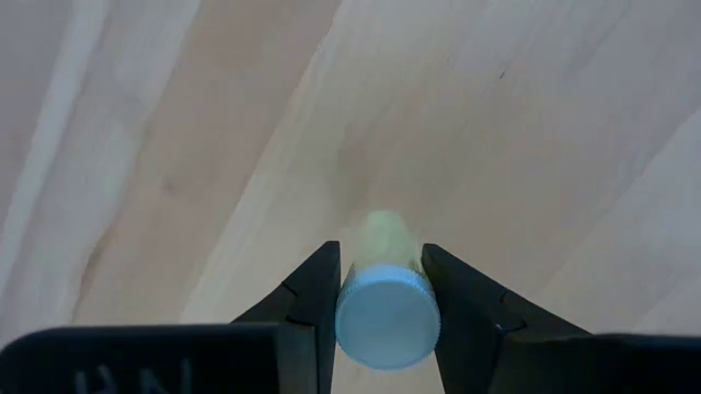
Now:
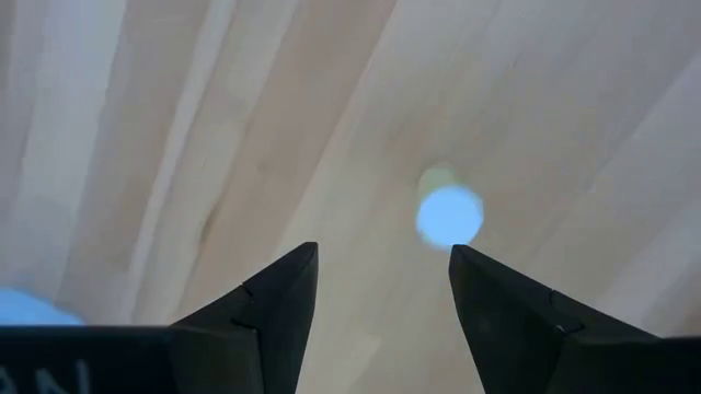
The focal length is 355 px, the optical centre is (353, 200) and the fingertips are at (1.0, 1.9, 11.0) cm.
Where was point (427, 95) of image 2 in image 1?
[391, 104]
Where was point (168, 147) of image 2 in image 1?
[31, 154]
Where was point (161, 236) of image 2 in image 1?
[26, 274]
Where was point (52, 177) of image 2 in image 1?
out of view
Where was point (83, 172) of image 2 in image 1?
out of view
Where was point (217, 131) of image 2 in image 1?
[104, 136]
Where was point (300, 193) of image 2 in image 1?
[221, 222]
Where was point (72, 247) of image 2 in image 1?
out of view
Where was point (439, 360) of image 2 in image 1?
out of view
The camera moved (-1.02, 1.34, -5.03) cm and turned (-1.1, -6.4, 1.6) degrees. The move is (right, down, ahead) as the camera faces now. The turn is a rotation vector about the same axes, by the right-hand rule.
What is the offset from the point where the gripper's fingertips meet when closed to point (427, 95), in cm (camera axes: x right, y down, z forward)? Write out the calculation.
Match in image 1: (391, 104)
Lens distortion: small
With the camera's turn undone = (391, 104) rotated by (1.1, 6.4, -1.6) degrees = (429, 93)
Disparity in x = 429 - 427 = 2 px, too small to triangulate
Depth by eye ~ 19.4 cm
Right of the camera = (x - centre x) * depth / focal length = (427 - 353) * 19.4 / 355 = 4.0 cm
Down from the camera = (y - centre y) * depth / focal length = (95 - 200) * 19.4 / 355 = -5.7 cm
From the fingertips = (right, down, depth) - fingertips = (4.0, -5.7, 19.4) - (1.0, 1.9, 11.0) = (3.0, -7.6, 8.4) cm
Between the fingers? no
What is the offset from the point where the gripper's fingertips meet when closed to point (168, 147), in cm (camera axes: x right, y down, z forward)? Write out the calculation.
Match in image 1: (31, 154)
Lens distortion: small
With the camera's turn undone = (31, 154) rotated by (1.1, 6.4, -1.6) degrees = (95, 159)
Disparity in x = 95 - 168 = -73 px
Pixels from centre = 95 - 353 = -258 px
Depth = (focal length * move right - pixels from centre * move ahead) / disparity = (355 * (-1.02) - (-258) * (-5.03)) / (-73) = (-362.1 - 1297.74) / (-73) = -1659.84 / (-73) = 22.7 cm
Right of the camera ~ -12.0 cm
Down from the camera ~ -3.4 cm
From the fingertips = (right, down, depth) - fingertips = (-12.0, -3.4, 22.7) - (1.0, 1.9, 11.0) = (-13.0, -5.3, 11.7) cm
Between the fingers? no
